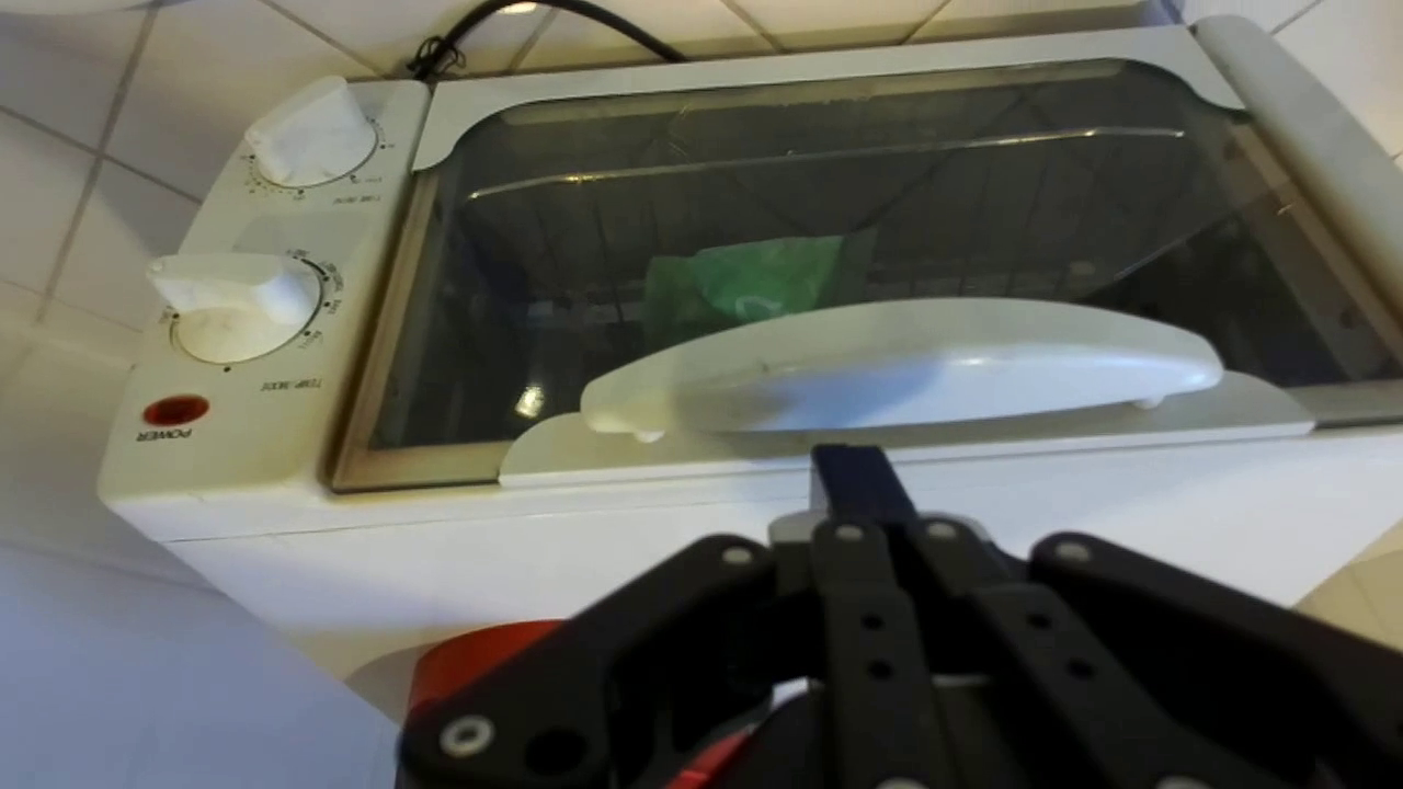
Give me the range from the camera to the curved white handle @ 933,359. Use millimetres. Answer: about 168 millimetres
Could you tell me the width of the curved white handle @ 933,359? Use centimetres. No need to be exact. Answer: about 3 centimetres
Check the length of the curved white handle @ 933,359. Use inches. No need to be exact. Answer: about 6 inches
